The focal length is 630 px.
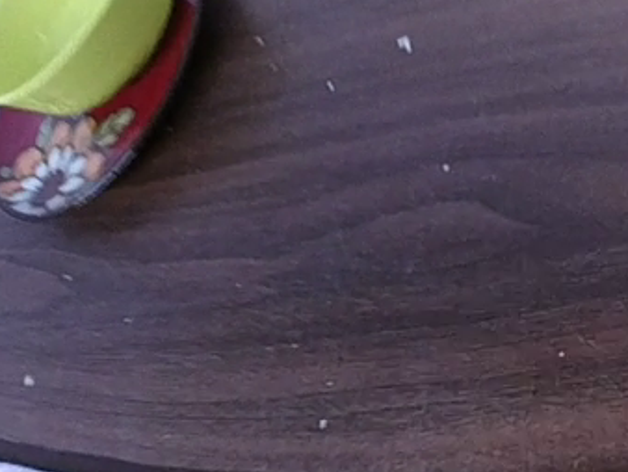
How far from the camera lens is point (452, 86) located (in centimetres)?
20.7

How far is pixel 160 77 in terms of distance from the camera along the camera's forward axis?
26.7 cm

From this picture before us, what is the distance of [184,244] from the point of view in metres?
0.246

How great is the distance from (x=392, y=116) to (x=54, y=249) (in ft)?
0.582

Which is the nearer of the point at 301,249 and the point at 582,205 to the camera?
the point at 582,205

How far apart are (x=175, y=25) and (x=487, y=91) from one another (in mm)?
148

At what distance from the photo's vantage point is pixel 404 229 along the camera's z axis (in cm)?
20.1

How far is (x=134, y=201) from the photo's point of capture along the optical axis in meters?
0.269

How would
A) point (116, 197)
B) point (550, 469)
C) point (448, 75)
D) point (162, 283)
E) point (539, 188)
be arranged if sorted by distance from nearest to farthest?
point (550, 469)
point (539, 188)
point (448, 75)
point (162, 283)
point (116, 197)

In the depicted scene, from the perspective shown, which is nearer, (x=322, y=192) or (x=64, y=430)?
(x=322, y=192)

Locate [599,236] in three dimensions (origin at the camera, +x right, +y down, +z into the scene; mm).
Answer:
(82, 1, 168)

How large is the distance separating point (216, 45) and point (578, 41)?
158mm

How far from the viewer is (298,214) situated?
0.223 m

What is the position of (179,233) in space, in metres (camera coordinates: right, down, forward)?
(-0.054, -0.001, 0.250)

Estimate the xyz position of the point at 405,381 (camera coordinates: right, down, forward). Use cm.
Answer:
(2.7, 4.4, 18.6)

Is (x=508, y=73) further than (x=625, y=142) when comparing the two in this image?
Yes

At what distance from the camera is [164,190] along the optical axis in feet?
0.858

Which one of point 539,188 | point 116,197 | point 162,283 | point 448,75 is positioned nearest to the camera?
point 539,188

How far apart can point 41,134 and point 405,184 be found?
0.209 m

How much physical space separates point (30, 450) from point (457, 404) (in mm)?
200

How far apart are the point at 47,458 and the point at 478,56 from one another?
0.802 feet

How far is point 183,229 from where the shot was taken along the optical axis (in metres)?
0.249

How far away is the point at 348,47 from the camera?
9.25 inches
